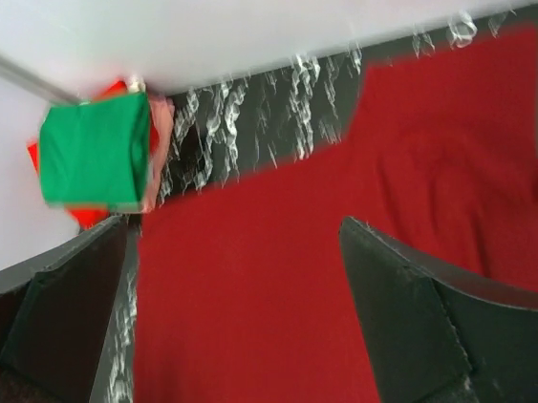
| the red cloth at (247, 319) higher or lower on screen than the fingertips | Lower |
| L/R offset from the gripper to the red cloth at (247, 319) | Right: 1.8 centimetres |
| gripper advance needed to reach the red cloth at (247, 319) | 9.3 centimetres |
